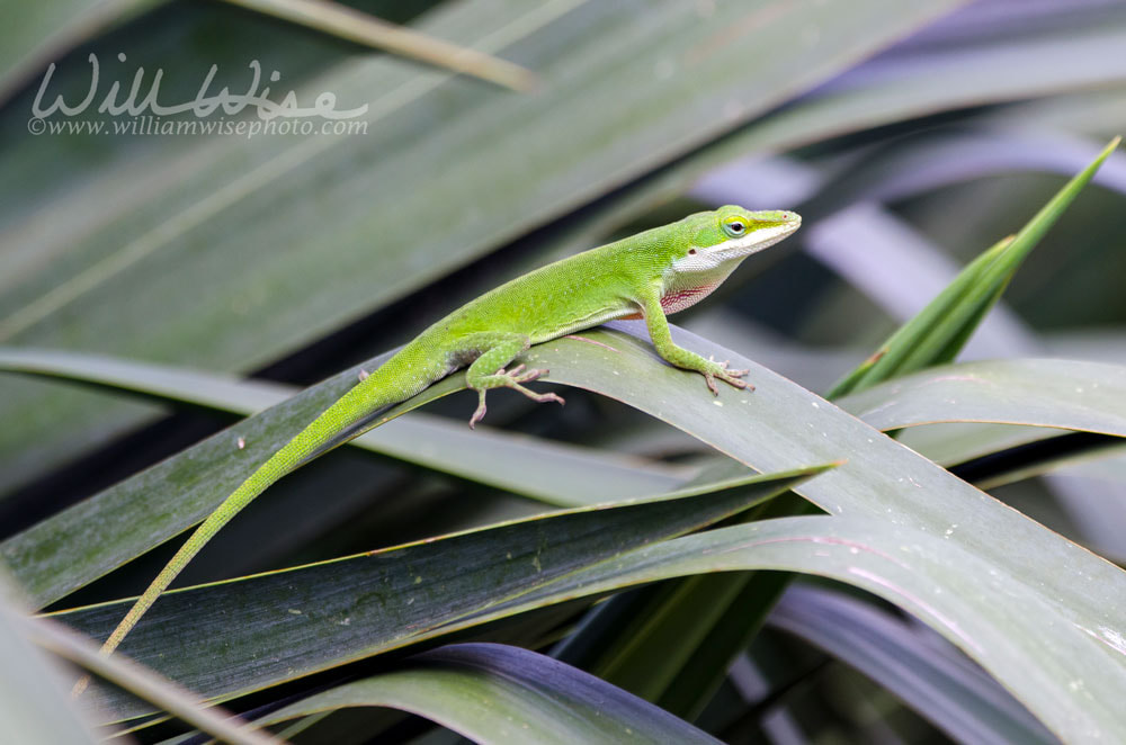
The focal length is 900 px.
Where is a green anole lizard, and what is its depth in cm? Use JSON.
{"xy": [526, 324], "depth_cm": 13.7}
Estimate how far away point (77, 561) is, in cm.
9.9
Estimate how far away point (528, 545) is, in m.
0.083
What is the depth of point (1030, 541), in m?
0.084
